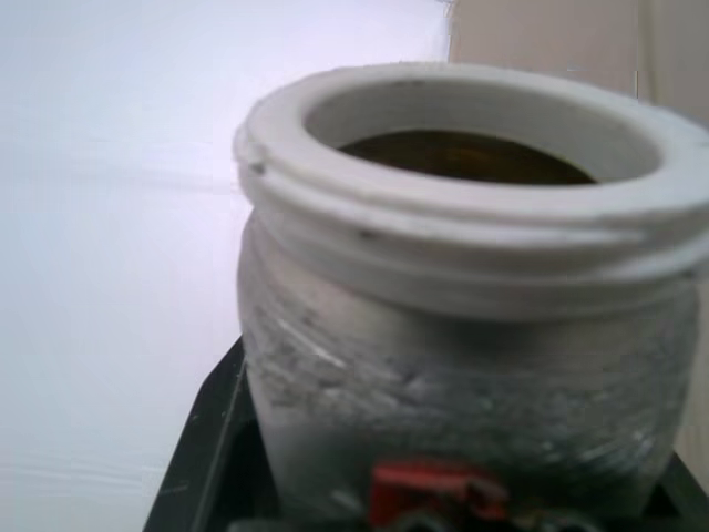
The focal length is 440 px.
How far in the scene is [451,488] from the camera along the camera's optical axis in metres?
0.051

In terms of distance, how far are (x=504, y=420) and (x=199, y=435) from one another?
0.043 meters

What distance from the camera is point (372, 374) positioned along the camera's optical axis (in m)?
0.064

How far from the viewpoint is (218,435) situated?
0.202 feet

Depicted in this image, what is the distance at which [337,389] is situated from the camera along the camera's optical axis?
0.062 m

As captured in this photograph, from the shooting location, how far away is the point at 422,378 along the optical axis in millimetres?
63

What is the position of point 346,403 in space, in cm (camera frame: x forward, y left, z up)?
(6.1, 0.1, -1.9)

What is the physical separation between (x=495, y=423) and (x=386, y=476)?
0.016 m

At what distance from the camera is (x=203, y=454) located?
0.197ft

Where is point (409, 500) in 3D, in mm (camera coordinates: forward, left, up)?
(53, -7, -28)

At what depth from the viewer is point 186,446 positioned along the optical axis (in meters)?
0.064

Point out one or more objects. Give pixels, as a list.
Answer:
- jar (465, 331)

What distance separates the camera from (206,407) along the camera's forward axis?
0.069 meters
